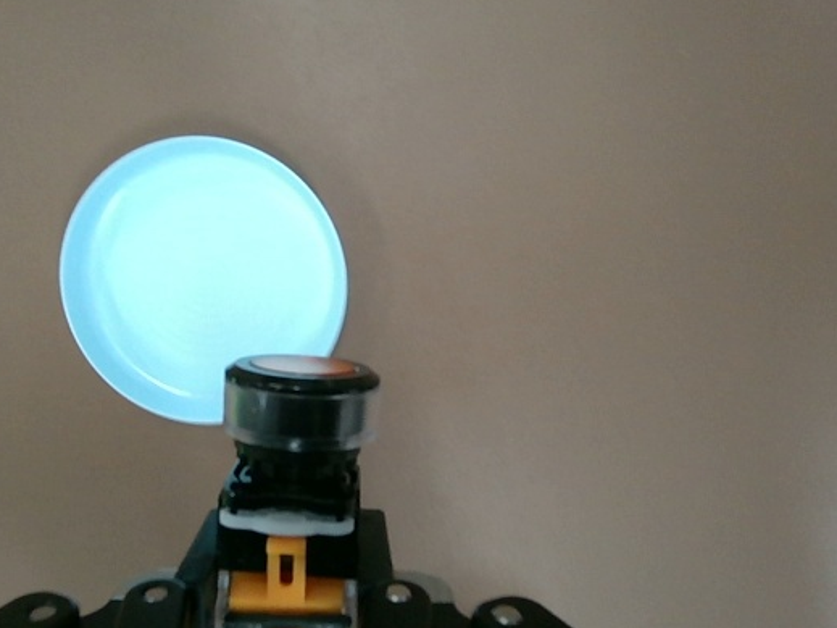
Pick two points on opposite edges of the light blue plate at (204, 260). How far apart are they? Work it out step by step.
Real size ≈ 18.3 cm
Opposite edges: (81, 346), (316, 198)
Size in the image = √((316 - 81)² + (346 - 198)²) = 278 px
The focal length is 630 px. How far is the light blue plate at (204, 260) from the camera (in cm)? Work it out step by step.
Distance = focal length × real size / size in the image = 630 × 18.3 / 278 = 41.5 cm
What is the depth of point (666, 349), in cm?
42.2
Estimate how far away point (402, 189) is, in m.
0.407
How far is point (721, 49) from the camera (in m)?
0.387
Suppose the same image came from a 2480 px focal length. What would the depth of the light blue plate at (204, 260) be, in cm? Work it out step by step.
Distance = focal length × real size / size in the image = 2480 × 18.3 / 278 = 163.3 cm
